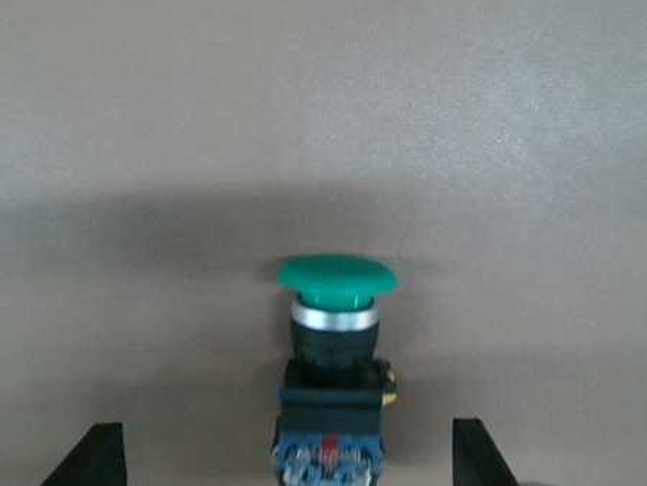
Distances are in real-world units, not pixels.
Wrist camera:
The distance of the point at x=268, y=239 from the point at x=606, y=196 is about 11.8 cm.
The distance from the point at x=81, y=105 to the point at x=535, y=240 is 16.6 cm.
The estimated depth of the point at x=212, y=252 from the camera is 19.9 cm.
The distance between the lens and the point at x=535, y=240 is 19.2 cm.
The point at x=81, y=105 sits 19.5 cm from the camera.
